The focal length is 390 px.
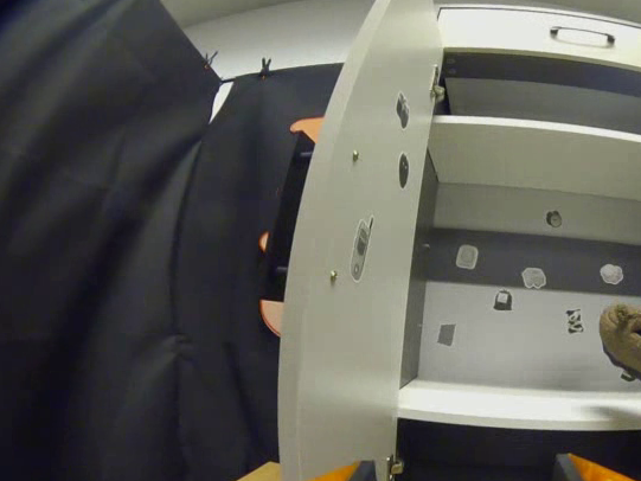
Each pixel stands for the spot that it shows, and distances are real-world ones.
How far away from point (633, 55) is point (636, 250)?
47.1cm

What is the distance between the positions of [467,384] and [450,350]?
0.289 ft

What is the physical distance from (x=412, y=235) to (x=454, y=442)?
0.47 m

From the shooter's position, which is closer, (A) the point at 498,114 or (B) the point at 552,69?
(B) the point at 552,69

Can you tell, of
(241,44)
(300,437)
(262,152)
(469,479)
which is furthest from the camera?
(241,44)

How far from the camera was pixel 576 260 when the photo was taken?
0.63 metres

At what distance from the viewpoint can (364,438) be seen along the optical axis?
32.1 cm

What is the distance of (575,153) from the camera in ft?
1.73

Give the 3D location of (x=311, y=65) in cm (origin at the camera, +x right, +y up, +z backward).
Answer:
(-9.2, 70.0, -124.0)

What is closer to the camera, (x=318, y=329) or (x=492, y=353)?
(x=318, y=329)

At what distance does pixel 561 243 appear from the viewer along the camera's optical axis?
654mm

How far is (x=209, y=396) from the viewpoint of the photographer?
3.233 ft

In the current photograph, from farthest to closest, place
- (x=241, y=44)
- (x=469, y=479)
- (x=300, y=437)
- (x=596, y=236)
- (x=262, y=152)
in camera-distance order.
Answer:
(x=241, y=44)
(x=262, y=152)
(x=596, y=236)
(x=469, y=479)
(x=300, y=437)

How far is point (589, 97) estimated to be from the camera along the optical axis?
562 millimetres

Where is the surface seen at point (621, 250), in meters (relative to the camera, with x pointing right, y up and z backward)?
(0.605, -0.005, -0.596)

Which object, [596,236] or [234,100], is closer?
[596,236]

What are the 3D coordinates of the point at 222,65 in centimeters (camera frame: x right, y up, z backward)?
(-50.4, 85.0, -147.2)

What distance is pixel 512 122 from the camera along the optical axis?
0.52 m

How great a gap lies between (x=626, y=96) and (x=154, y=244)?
1.15 m

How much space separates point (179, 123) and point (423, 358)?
1005 mm

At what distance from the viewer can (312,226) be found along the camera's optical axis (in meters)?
0.24

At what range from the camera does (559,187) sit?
66.9 cm

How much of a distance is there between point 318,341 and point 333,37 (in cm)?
147.3
